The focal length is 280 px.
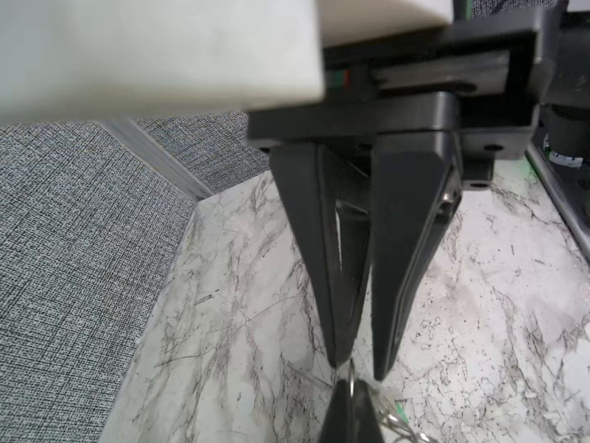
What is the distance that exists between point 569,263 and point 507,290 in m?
0.063

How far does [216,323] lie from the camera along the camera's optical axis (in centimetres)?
49.4

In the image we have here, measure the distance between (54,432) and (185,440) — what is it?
0.246m

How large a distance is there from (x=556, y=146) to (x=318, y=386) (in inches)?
14.92

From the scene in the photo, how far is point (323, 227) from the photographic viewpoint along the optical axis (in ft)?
0.309

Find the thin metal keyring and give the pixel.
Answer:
(350, 376)

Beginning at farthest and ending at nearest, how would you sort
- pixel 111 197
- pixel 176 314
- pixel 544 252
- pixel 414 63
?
pixel 111 197 > pixel 176 314 > pixel 544 252 > pixel 414 63

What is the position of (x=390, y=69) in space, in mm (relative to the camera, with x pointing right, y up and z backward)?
(28, 41, -80)

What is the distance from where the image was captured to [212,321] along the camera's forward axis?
0.501 m

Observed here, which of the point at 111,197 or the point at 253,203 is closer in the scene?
the point at 253,203

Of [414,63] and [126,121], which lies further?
[126,121]

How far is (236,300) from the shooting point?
0.497 meters

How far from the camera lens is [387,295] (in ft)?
0.283

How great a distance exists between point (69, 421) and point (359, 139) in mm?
656

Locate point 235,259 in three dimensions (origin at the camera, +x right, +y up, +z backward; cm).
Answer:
(-10.6, -6.9, -56.3)

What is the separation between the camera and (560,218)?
26.1cm

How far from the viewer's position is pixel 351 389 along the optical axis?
8.3 centimetres

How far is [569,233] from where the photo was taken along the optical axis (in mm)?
249
